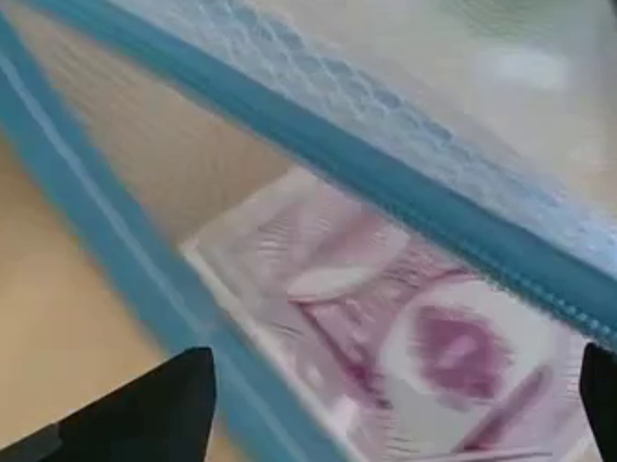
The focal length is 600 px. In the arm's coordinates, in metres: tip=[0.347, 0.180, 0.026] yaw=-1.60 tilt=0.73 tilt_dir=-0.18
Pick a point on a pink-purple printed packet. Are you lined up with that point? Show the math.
Pink-purple printed packet: at (411, 370)
Going straight down, the gripper lands at: (370, 401)
Gap right in the picture ≈ 0.011 m
Gap up in the picture ≈ 0.007 m
Picture right, in the arm's axes = (cos(yaw), sin(yaw)) = (cos(-1.60), sin(-1.60)) = (-0.029, -1.000)
Picture up, in the arm's axes = (-sin(yaw), cos(yaw)) = (1.000, -0.029)
Move = gap right * picture right + gap up * picture up = 0.011 * (-0.029, -1.000) + 0.007 * (1.000, -0.029) = (0.007, -0.011) m
Goal = tip + move = (0.347, 0.180) + (0.007, -0.011) = (0.354, 0.169) m
Length of the move = sqrt(0.007^2 + (-0.011)^2) = 0.013 m
Lined up (within 0.02 m)? 0.013 < 0.02, so yes
